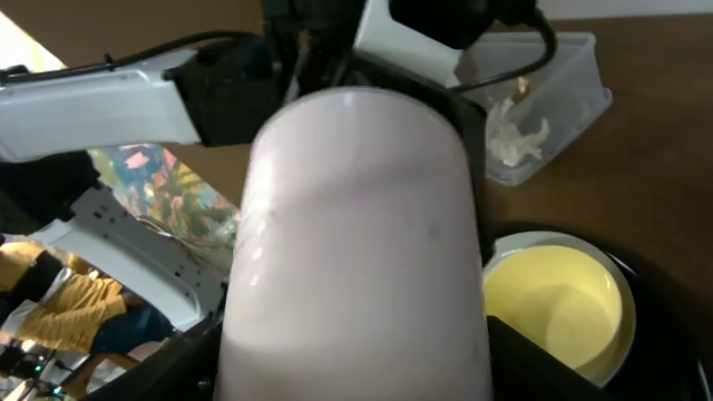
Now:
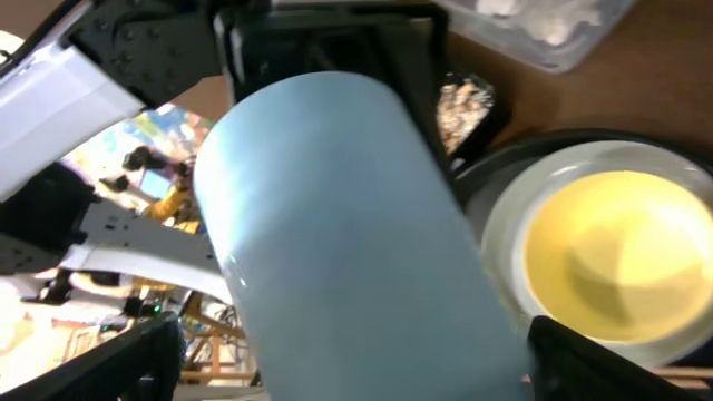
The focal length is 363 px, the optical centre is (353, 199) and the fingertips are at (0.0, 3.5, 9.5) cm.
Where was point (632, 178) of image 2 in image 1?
[561, 253]
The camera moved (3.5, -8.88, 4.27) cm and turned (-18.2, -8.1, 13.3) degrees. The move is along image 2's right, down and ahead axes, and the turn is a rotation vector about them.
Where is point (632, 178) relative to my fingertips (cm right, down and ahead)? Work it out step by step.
In image 1: (561, 253)
Lens distortion: small
Corrected for the turn = (561, 253) rotated by (18.2, 8.1, -13.3) degrees = (636, 74)
Parallax in y = 74 − 178 = -104 px
Pixels from centre = 74 − 199 = -125 px
Depth = (focal length × move down − pixels from centre × move ahead) / parallax = (363 × (-8.88) − (-125) × 4.27) / (-104) = (-3223.44 − (-533.75)) / (-104) = -2689.69 / (-104) = 25.9 cm
Right of the camera ≈ 20.2 cm
Down from the camera ≈ -1.5 cm
From the fingertips = (right, down, depth) − fingertips = (20.2, -1.5, 25.9) − (0.0, 3.5, 9.5) = (20.2, -5.0, 16.4) cm
If I closed now, would that point be between the fingertips? no
